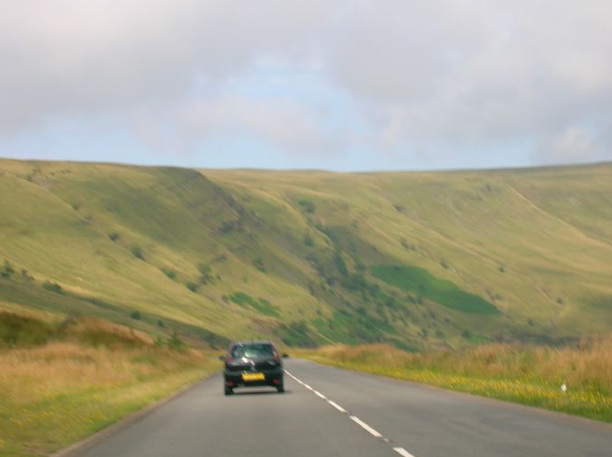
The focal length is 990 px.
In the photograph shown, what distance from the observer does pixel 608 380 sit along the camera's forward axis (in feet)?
85.5

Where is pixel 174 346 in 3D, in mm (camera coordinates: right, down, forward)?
(-9755, 8762, 73659)

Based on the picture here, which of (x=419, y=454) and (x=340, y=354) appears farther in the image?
(x=340, y=354)

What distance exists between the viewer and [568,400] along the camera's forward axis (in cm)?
2336

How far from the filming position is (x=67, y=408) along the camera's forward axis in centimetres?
2309

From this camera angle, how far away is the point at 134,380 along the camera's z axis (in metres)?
37.6

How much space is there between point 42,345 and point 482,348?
24.0 meters

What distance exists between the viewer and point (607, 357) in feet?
91.8

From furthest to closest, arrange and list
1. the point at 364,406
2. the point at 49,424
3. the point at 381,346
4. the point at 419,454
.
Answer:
the point at 381,346, the point at 364,406, the point at 49,424, the point at 419,454

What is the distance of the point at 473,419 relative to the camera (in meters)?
20.9

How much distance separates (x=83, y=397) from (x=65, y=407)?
3652 millimetres

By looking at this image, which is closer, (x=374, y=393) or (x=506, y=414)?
(x=506, y=414)

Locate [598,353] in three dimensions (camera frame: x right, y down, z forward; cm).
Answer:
(865, 372, 2924)

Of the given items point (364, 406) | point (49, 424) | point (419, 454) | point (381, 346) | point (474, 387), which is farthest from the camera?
point (381, 346)

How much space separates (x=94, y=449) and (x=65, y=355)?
27889 mm

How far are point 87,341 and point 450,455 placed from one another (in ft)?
155

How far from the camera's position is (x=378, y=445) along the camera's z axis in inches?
640

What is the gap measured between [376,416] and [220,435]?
4.77 metres

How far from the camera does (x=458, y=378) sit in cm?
3620

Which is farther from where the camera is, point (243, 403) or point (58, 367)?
point (58, 367)

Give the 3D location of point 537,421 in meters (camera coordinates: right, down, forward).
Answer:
(4.76, 3.96, 20.26)

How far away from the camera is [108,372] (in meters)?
36.6

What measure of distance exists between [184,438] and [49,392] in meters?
9.60
